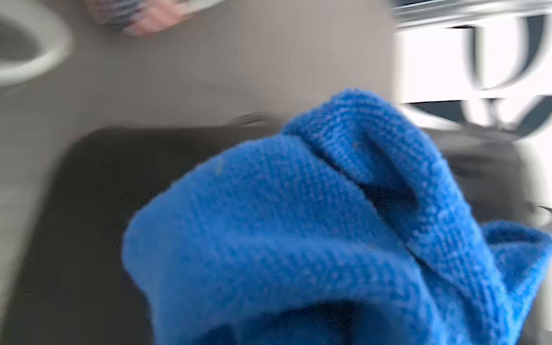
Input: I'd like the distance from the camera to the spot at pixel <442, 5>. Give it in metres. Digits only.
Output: 0.662
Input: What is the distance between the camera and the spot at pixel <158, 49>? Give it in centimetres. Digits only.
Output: 29.6
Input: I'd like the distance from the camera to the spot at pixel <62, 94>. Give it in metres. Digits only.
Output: 0.248
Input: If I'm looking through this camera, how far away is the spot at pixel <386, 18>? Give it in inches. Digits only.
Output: 25.0
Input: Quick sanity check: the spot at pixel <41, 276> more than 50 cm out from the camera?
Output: no
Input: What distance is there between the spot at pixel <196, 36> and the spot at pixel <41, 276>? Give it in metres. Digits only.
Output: 0.177
